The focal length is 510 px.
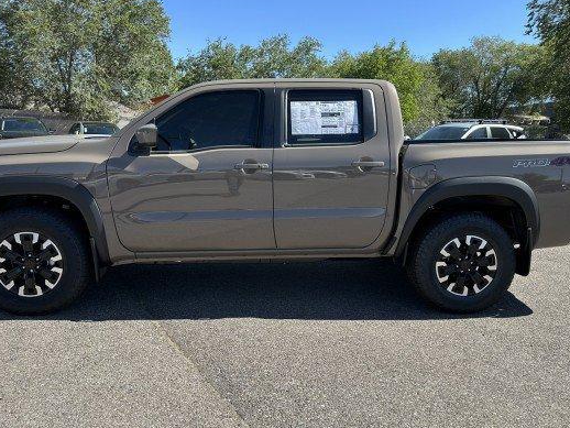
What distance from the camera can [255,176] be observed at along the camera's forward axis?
153 inches

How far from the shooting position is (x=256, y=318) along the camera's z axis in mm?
3996

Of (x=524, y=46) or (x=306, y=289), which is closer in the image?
(x=306, y=289)

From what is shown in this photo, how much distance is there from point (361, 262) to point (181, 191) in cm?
260

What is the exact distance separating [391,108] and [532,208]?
4.43ft

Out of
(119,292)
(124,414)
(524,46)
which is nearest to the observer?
(124,414)

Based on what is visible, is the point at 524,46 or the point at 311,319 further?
the point at 524,46

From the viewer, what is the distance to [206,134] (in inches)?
158

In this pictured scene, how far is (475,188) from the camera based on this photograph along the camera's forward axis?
3975 mm

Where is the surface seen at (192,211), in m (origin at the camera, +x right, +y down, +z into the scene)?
(-0.72, -0.02, 3.91)

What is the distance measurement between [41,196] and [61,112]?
23747 mm

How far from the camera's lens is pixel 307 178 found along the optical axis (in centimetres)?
392

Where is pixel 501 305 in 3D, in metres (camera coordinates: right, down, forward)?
(1.86, 0.78, 4.43)

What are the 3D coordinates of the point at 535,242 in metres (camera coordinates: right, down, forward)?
(2.03, 0.23, 4.16)

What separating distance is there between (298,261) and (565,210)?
2175mm

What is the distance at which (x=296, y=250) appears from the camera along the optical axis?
4097mm

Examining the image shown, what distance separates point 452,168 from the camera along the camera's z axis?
13.1ft

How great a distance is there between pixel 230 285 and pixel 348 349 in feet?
5.30

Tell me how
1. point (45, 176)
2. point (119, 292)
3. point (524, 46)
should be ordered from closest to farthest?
point (45, 176) → point (119, 292) → point (524, 46)

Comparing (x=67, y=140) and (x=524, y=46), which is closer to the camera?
(x=67, y=140)

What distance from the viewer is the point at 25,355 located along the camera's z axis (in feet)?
10.8

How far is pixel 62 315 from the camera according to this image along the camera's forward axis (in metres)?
4.01

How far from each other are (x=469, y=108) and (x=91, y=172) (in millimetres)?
52250
